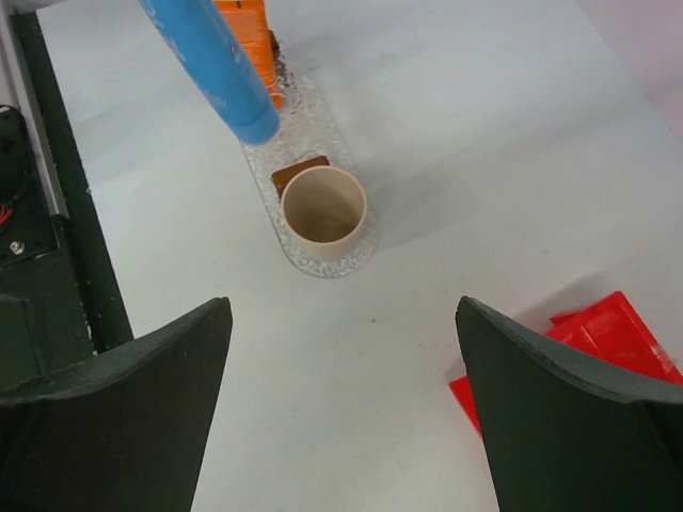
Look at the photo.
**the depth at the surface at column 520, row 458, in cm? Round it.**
10

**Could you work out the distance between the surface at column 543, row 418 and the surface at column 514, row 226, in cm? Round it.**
44

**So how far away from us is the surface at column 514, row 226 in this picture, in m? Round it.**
0.49

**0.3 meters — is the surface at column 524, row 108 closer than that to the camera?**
no

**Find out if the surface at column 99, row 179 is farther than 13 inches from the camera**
yes

